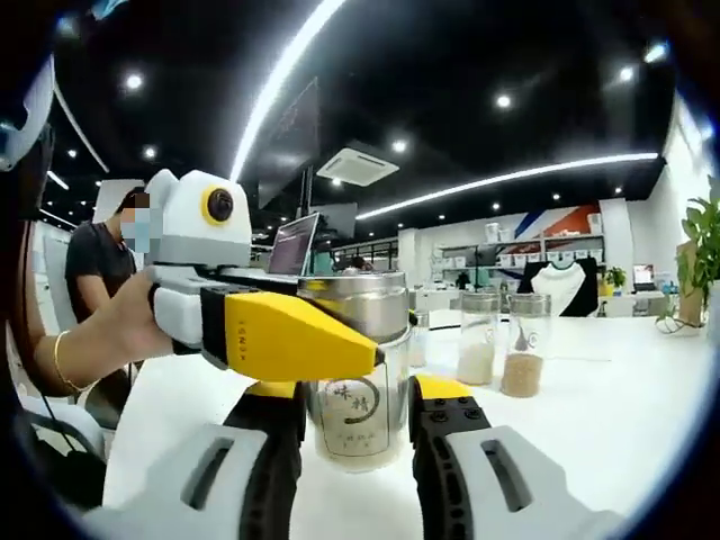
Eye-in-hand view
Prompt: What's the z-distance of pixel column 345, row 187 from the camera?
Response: 4.47 m

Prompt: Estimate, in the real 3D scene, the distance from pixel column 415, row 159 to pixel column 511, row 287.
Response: 3.25 m

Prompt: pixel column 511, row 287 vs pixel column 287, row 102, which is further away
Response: Pixel column 511, row 287

